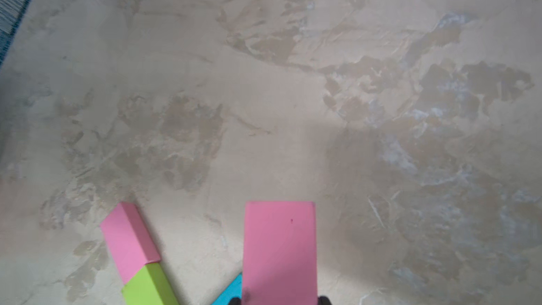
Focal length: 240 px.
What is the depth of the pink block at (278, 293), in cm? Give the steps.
Real span ~ 3.0 cm
Opposite edges: (242, 293), (317, 293)
Span in the image = 317 - 242 = 75 px
Depth = focal length * real span / span in the image = 240 * 3.0 / 75 = 9.6 cm
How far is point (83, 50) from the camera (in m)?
0.304
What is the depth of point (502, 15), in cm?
16.1
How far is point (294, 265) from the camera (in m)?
0.099
